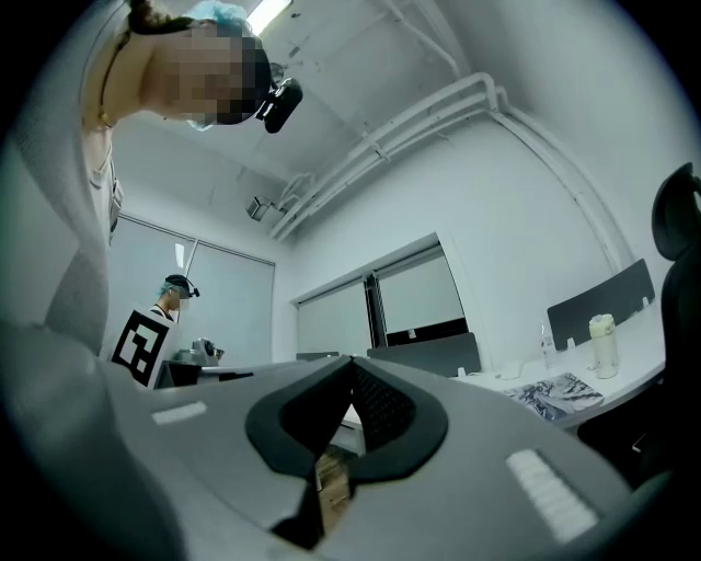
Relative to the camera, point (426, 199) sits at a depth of 50.8 inches.
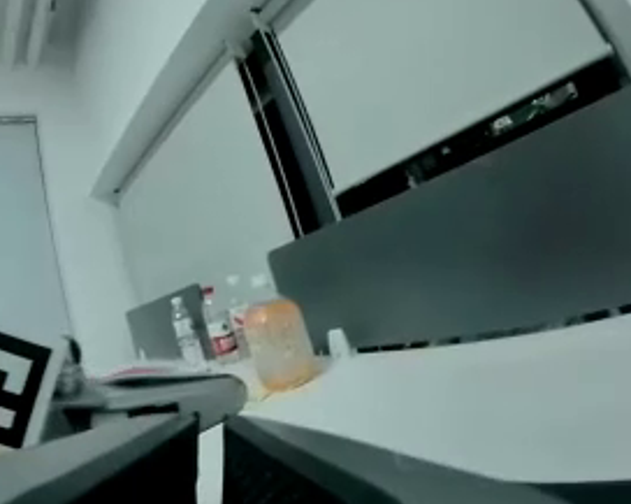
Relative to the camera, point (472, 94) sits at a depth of 27.6 inches.
